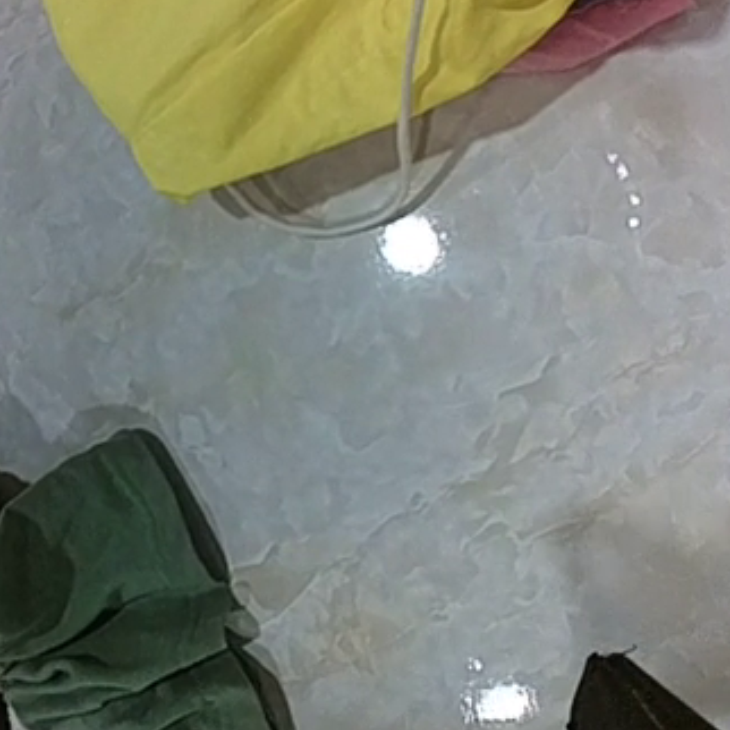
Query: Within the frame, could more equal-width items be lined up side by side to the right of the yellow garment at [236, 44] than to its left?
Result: yes
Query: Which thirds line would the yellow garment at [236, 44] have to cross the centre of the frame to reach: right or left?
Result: right
